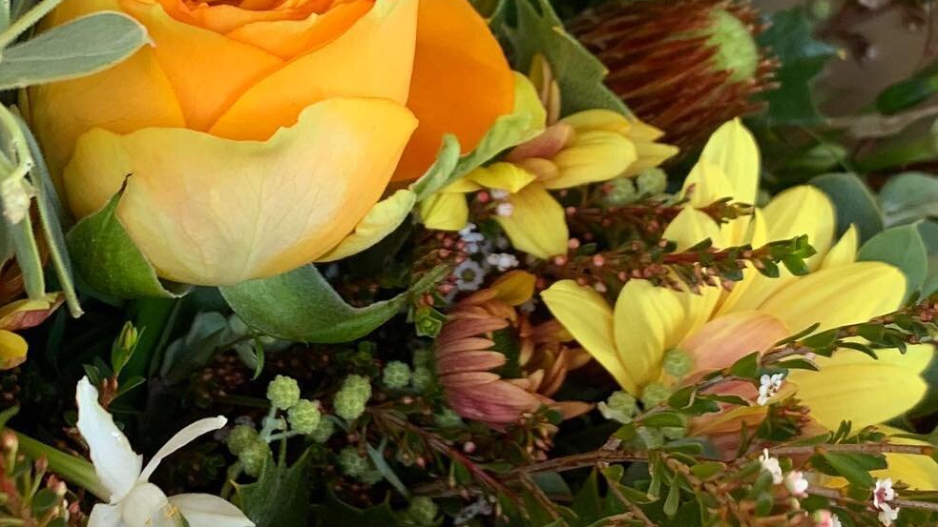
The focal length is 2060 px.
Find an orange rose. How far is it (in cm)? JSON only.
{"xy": [257, 64], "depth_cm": 33.3}
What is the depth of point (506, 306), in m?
0.400
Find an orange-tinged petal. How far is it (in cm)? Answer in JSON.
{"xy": [244, 189], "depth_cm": 33.2}
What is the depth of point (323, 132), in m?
0.329
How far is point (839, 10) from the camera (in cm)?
54.9
